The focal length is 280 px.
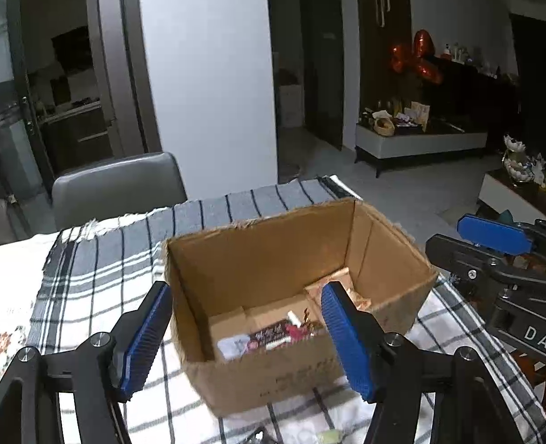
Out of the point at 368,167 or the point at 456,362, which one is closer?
the point at 456,362

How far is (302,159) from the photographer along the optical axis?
2.668m

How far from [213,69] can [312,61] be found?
7.433 ft

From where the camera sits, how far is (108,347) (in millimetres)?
68

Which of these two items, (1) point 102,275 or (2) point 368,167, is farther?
(2) point 368,167

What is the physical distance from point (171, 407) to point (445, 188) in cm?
260.5

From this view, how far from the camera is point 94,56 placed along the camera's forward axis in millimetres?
1051

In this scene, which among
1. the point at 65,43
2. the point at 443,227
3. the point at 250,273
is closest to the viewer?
the point at 250,273

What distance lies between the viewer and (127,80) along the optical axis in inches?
42.71

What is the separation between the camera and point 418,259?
9.61 inches

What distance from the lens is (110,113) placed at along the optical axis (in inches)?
49.82

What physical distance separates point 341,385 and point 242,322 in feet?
0.503

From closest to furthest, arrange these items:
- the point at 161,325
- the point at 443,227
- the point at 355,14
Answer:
the point at 161,325 → the point at 443,227 → the point at 355,14

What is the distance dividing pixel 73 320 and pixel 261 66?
128.6cm

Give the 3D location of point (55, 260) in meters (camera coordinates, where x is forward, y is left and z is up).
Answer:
(0.453, 0.466, -0.087)

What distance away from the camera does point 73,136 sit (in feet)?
8.268

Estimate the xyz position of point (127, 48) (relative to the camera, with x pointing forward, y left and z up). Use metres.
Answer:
(0.954, 0.656, 0.806)

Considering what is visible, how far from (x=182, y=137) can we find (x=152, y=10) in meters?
0.664

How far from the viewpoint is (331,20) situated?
2231 millimetres

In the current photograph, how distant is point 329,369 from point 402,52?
267.5cm

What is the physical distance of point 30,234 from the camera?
1.280 metres

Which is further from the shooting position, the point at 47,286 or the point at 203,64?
the point at 203,64

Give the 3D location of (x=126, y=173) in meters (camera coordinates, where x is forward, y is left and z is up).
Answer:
(0.608, 0.365, 0.120)
